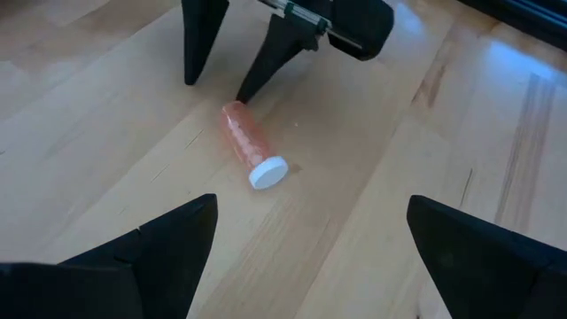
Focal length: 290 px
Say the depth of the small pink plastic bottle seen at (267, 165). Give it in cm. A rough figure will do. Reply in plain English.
From where the picture was taken, the small pink plastic bottle seen at (267, 165) is about 19 cm away.

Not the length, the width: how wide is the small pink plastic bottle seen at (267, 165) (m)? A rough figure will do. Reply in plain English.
The small pink plastic bottle seen at (267, 165) is roughly 0.02 m across.

